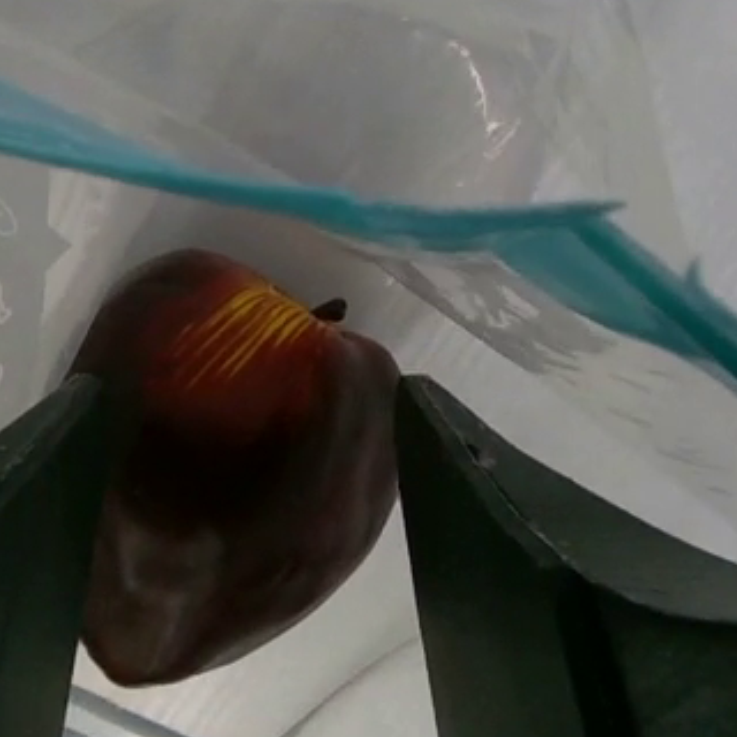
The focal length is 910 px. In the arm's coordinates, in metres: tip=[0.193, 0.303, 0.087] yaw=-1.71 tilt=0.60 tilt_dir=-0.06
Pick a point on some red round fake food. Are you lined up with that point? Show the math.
Red round fake food: pixel (249, 500)
Going straight down, the gripper lands at: (249, 390)
Error right in the image ≈ 0.001 m
Error up in the image ≈ -0.016 m
Image right, in the arm's axes = (cos(yaw), sin(yaw)) = (cos(-1.71), sin(-1.71)) = (-0.139, -0.990)
Image up, in the arm's axes = (-sin(yaw), cos(yaw)) = (0.990, -0.139)
Move = error right · image right + error up · image up = 0.001 · (-0.139, -0.990) + (-0.016) · (0.990, -0.139) = (-0.016, 0.001) m
Goal = tip + move = (0.193, 0.303) + (-0.016, 0.001) = (0.177, 0.304) m
Distance to move = √((-0.016)² + 0.001²) = 0.016 m
Lined up (within 0.02 m)? 0.016 < 0.02, so yes
